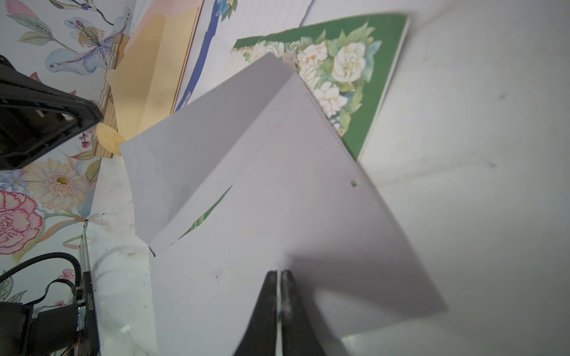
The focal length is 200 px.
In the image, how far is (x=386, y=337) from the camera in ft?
0.228

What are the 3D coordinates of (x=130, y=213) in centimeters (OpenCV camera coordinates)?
(-21.4, 5.8, 28.8)

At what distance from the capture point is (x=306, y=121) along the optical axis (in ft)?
0.335

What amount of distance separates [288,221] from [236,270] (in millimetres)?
49

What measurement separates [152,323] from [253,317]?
0.190 m

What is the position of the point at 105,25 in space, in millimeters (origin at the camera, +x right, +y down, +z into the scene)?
(-463, -363, 532)

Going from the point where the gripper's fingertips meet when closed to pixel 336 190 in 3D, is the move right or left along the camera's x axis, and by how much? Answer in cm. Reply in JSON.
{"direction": "right", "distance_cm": 2.5}

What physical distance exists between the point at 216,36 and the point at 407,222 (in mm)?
202

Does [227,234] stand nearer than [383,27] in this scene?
No

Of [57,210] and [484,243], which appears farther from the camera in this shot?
[57,210]

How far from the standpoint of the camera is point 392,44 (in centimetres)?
8.1

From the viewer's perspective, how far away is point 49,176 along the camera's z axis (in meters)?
0.522

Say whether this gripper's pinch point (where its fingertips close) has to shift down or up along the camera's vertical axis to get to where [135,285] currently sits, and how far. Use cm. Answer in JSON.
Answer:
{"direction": "down", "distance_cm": 7.7}

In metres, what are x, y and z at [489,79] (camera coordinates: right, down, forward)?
(0.065, -0.026, 0.061)

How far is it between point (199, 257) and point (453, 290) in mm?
145

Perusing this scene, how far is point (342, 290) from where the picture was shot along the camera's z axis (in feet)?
0.265

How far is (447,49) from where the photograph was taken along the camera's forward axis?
68 mm

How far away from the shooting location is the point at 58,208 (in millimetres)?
549

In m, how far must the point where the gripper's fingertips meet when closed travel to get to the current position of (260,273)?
0.018

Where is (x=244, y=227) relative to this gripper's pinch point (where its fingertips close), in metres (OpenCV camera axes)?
(-0.021, -0.018, 0.027)

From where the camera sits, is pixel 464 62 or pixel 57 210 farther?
pixel 57 210

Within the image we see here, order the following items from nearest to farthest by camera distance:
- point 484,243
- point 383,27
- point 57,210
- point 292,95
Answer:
point 484,243, point 383,27, point 292,95, point 57,210

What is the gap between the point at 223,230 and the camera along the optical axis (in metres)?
0.135

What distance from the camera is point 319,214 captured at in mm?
92

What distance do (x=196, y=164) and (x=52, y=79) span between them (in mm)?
622

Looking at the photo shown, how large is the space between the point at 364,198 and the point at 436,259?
28 millimetres

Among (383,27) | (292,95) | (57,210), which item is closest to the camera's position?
(383,27)
